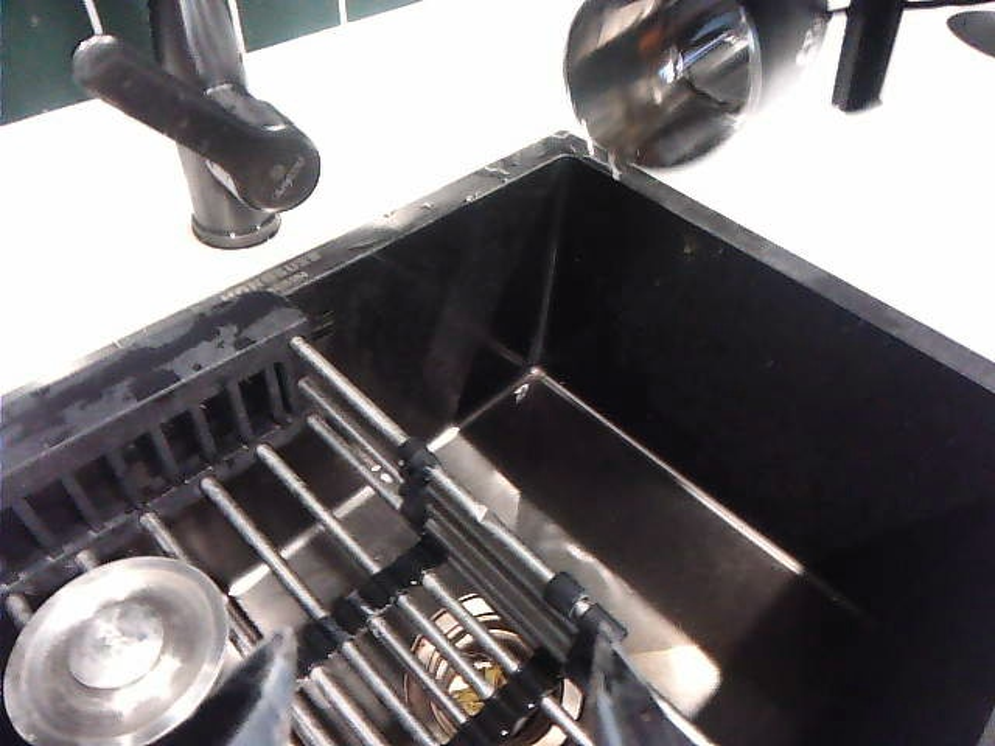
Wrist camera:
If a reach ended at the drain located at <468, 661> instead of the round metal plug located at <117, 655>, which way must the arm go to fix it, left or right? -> left
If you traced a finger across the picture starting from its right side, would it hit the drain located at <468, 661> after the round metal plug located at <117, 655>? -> no
